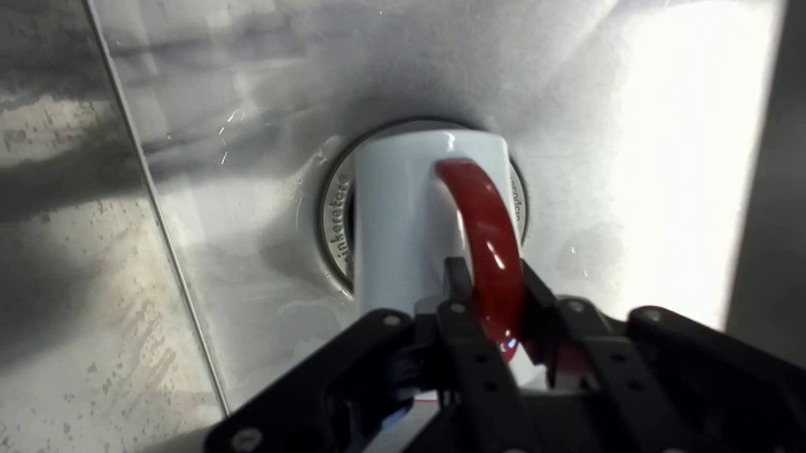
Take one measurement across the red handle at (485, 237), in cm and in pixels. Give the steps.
Physical size: about 6.7 cm
Edge pixels: (462, 158), (517, 342)
Size in the image = sqrt((517 - 462)^2 + (342 - 158)^2) = 192 px
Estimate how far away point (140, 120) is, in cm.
22.9
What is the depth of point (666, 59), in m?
0.228
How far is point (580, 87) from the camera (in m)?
0.233
